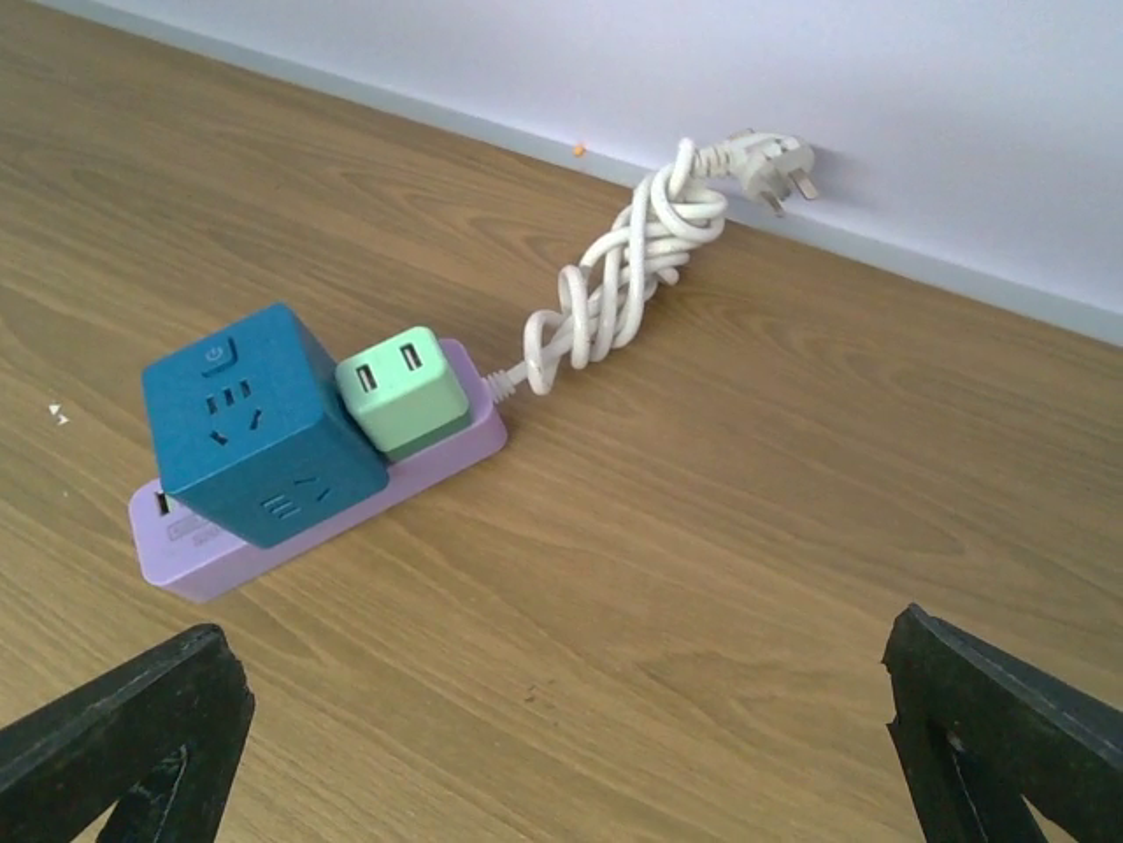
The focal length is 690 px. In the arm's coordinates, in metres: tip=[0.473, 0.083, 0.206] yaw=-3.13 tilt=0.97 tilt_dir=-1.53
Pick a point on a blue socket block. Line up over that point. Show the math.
Blue socket block: at (264, 452)
Where the gripper would land: (592, 755)
Error right in the picture ≈ -0.104 m
Error up in the picture ≈ 0.084 m
Picture right, in the arm's axes = (cos(yaw), sin(yaw)) = (cos(-3.13), sin(-3.13)) = (-1.000, -0.012)
Picture up, in the arm's axes = (-sin(yaw), cos(yaw)) = (0.012, -1.000)
Move = error right × picture right + error up × picture up = -0.104 × (-1.000, -0.012) + 0.084 × (0.012, -1.000) = (0.105, -0.083) m
New position = tip + move = (0.473, 0.083) + (0.105, -0.083) = (0.578, 0.000) m
Length of the move = √(0.105² + (-0.083)²) = 0.134 m
Lined up to begin with (within 0.02 m)? 0.134 ≥ 0.02, so no
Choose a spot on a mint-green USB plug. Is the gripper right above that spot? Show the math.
Mint-green USB plug: at (399, 387)
Where the gripper would land: (592, 755)
Error right in the picture ≈ -0.066 m
Error up in the picture ≈ 0.116 m
Picture right, in the arm's axes = (cos(yaw), sin(yaw)) = (cos(-3.13), sin(-3.13)) = (-1.000, -0.012)
Picture up, in the arm's axes = (-sin(yaw), cos(yaw)) = (0.012, -1.000)
Move = error right × picture right + error up × picture up = -0.066 × (-1.000, -0.012) + 0.116 × (0.012, -1.000) = (0.067, -0.115) m
New position = tip + move = (0.473, 0.083) + (0.067, -0.115) = (0.540, -0.032) m
Length of the move = √(0.067² + (-0.115)²) = 0.133 m
Lined up (within 0.02 m)? 0.133 ≥ 0.02, so no
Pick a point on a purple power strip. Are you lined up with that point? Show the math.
Purple power strip: at (188, 557)
Where the gripper would land: (592, 755)
Error right in the picture ≈ -0.161 m
Error up in the picture ≈ 0.071 m
Picture right, in the arm's axes = (cos(yaw), sin(yaw)) = (cos(-3.13), sin(-3.13)) = (-1.000, -0.012)
Picture up, in the arm's axes = (-sin(yaw), cos(yaw)) = (0.012, -1.000)
Move = error right × picture right + error up × picture up = -0.161 × (-1.000, -0.012) + 0.071 × (0.012, -1.000) = (0.162, -0.069) m
New position = tip + move = (0.473, 0.083) + (0.162, -0.069) = (0.635, 0.014) m
Length of the move = √(0.162² + (-0.069)²) = 0.176 m
Lined up (within 0.02 m)? 0.176 ≥ 0.02, so no
